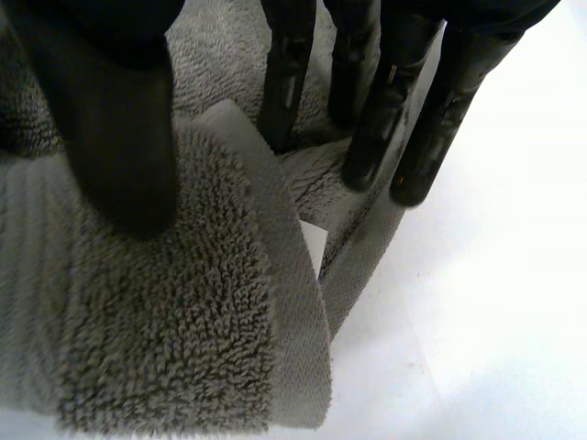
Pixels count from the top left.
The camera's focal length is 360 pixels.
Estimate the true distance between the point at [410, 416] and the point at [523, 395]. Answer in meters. about 0.080 m
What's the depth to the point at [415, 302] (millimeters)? about 196 mm
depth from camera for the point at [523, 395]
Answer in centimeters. about 20.8 cm
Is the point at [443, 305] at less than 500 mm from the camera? yes
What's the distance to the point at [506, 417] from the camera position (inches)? about 7.9 in
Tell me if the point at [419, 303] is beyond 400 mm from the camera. no
